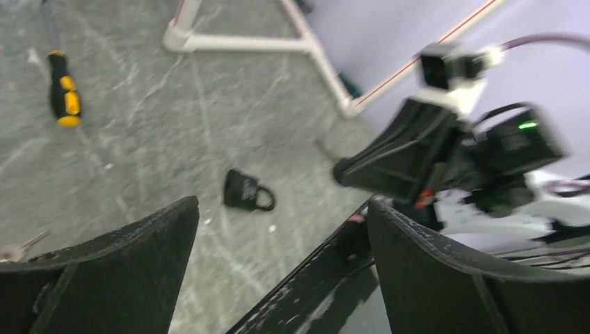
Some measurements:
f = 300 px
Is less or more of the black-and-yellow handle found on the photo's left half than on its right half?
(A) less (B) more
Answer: (B) more
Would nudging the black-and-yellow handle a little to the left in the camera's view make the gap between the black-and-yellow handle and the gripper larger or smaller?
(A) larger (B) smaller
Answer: (A) larger
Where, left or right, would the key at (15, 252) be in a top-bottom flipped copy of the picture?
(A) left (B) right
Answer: (A) left
